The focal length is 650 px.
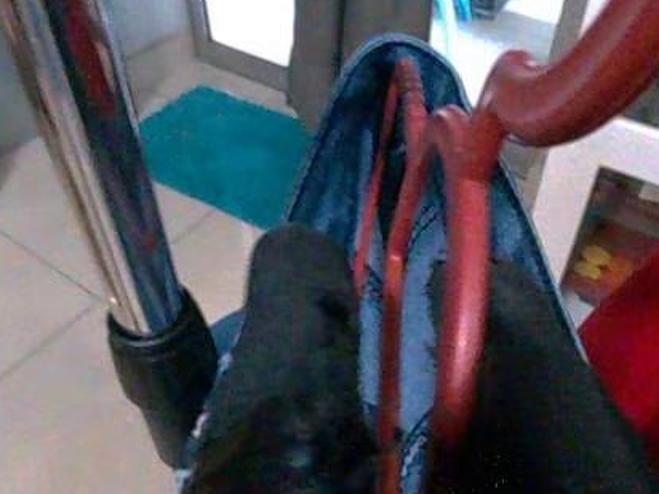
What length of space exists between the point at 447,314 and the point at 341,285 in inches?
0.47

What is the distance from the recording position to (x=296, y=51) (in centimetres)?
124.3

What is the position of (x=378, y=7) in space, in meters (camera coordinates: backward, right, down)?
(-1.076, 0.080, -0.407)

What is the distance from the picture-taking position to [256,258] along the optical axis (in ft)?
0.27

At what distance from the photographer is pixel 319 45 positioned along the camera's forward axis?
119.2cm

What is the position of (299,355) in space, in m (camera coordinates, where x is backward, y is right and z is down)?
(-0.063, -0.003, 0.010)

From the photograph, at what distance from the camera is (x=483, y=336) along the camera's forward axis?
69 millimetres

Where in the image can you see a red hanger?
(464, 219)

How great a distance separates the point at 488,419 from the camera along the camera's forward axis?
0.210 feet

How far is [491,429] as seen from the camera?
2.49 inches

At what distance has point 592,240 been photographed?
33.82 inches

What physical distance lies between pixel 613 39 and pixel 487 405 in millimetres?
37

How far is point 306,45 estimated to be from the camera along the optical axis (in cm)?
121.3
